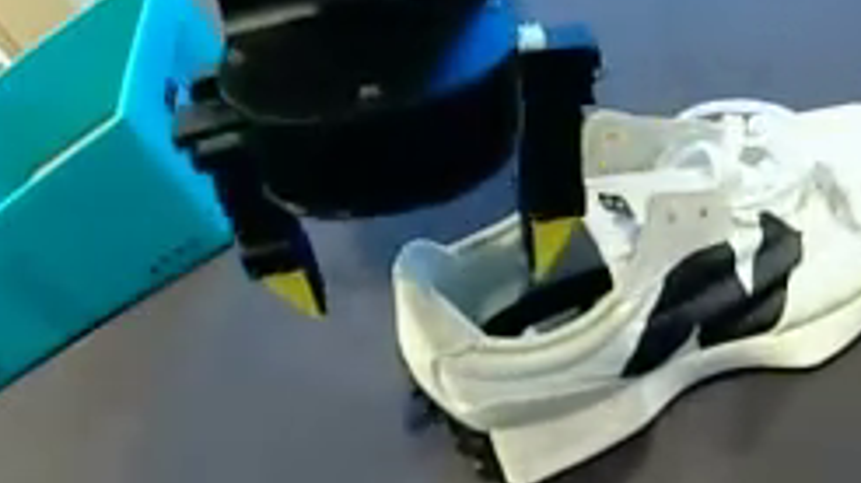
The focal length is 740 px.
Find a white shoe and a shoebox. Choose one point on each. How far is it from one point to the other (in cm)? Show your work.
White shoe: at (754, 225), depth ≈ 29.0 cm
Shoebox: at (61, 204), depth ≈ 45.9 cm
Gap across the image ≈ 41.4 cm
Depth gap = 45.9 - 29.0 = 16.9 cm
Straight-line distance = √(gap across the image² + depth gap²) = √(41.4² + 16.9²) = 44.7 cm
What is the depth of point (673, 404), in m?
0.347
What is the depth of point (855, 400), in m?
0.314
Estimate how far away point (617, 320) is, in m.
0.288
